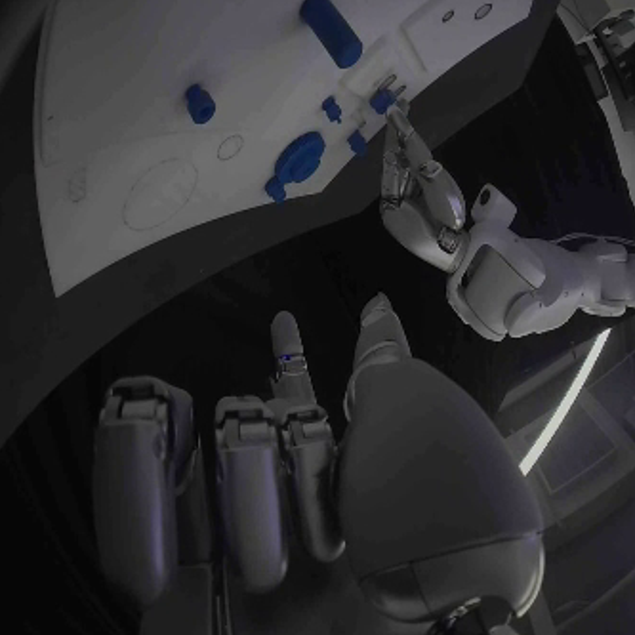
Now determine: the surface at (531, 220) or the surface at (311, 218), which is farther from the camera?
surface at (531, 220)
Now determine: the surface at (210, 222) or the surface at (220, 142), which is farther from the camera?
surface at (210, 222)
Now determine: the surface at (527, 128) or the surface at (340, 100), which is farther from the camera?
surface at (527, 128)
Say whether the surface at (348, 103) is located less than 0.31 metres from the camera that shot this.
Yes
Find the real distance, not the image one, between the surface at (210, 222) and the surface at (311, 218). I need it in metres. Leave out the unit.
0.315
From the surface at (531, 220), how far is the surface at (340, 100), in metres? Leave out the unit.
1.315
